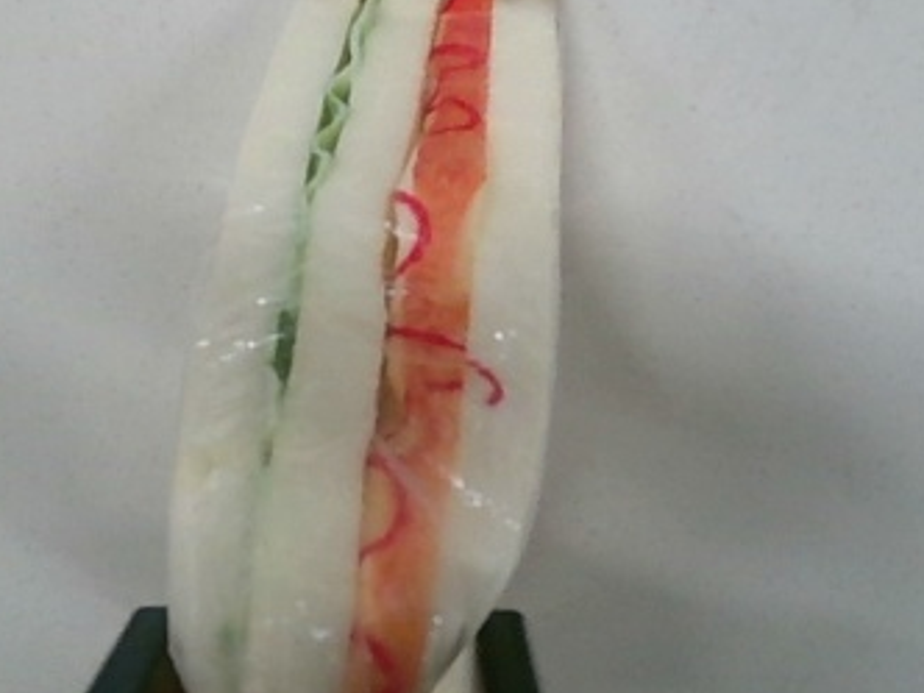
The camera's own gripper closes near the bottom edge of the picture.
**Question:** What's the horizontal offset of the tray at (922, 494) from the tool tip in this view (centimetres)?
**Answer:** 11.4 cm right.

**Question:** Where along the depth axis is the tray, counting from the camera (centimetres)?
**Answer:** 21.4 cm.

